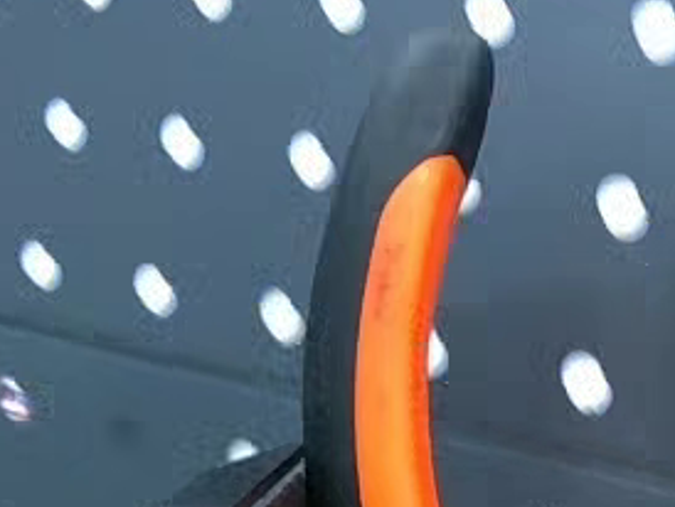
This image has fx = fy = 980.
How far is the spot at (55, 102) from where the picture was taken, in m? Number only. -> 0.167
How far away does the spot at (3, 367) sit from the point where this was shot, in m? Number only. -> 0.166
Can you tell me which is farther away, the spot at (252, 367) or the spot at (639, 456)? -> spot at (252, 367)
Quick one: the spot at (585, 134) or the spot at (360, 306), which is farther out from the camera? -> spot at (585, 134)
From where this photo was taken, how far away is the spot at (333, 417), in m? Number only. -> 0.085
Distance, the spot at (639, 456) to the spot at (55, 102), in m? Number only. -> 0.107
